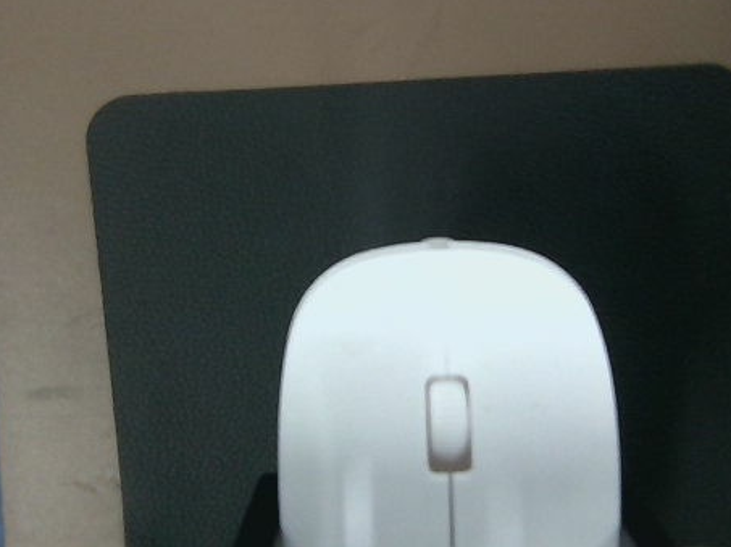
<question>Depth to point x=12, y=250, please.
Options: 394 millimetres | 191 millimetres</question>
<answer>191 millimetres</answer>
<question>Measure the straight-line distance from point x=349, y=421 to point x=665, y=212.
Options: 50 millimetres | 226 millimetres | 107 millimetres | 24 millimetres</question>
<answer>107 millimetres</answer>
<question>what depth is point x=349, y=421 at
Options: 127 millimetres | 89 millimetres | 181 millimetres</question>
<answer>127 millimetres</answer>
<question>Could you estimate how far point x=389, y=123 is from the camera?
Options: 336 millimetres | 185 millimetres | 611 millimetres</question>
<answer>185 millimetres</answer>
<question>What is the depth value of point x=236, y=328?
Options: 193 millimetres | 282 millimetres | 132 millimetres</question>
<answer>193 millimetres</answer>
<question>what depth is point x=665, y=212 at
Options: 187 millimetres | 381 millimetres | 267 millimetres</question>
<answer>187 millimetres</answer>
